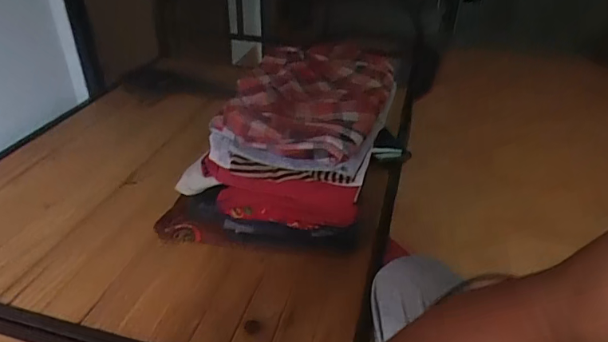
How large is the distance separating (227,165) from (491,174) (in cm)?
102.2

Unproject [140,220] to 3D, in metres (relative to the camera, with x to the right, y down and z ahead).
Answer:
(-0.263, 0.079, 0.715)

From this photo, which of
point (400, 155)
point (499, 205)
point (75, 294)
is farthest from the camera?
point (499, 205)

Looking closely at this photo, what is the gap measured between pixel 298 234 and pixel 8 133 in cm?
97.2

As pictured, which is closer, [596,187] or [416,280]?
[416,280]

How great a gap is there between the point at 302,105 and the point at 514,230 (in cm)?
107.7

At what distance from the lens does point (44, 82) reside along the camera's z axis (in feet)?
3.571

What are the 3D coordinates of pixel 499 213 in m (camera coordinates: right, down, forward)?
(0.616, 0.134, 1.399)

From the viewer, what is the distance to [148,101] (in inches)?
44.59

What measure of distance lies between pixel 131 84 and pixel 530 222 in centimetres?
126.5

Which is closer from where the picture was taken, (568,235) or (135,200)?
(135,200)

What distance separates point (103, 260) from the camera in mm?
649

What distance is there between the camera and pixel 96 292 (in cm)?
64.8

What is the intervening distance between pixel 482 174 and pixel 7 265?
1.202 m

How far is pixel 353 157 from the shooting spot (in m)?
0.574

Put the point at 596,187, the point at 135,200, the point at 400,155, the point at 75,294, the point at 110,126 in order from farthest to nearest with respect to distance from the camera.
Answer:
the point at 596,187, the point at 110,126, the point at 400,155, the point at 135,200, the point at 75,294

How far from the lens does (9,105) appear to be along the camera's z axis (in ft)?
3.748

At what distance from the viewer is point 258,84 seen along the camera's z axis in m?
0.651

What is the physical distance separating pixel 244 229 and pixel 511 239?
1.055 meters

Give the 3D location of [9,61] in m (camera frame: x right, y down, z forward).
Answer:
(-0.697, -0.260, 1.055)

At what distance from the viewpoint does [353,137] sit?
1.910 feet

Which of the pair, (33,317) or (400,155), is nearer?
(33,317)

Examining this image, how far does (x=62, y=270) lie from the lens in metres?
0.636
